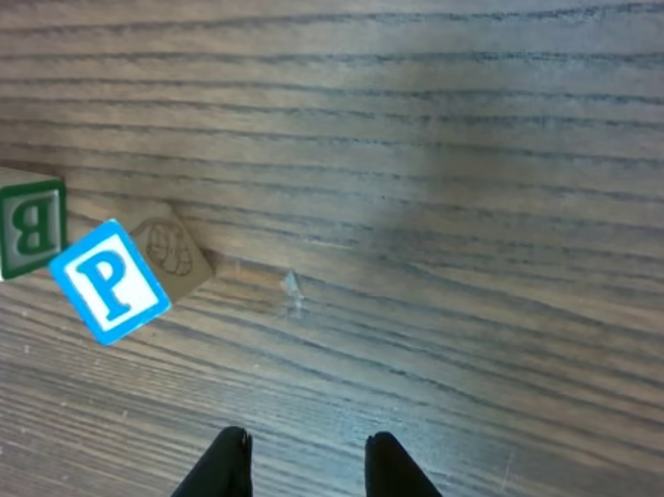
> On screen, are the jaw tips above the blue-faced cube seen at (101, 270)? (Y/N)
N
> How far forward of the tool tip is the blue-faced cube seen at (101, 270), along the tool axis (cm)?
5.8 cm
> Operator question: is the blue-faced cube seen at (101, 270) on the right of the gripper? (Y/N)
N
